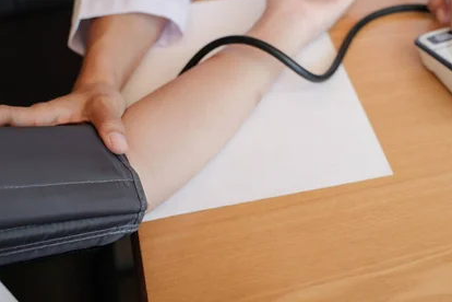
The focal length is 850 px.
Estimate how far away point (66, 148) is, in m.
0.702
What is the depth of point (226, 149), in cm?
80.2
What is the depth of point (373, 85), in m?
0.855
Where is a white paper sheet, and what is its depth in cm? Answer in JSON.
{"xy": [277, 124], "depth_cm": 82.3}
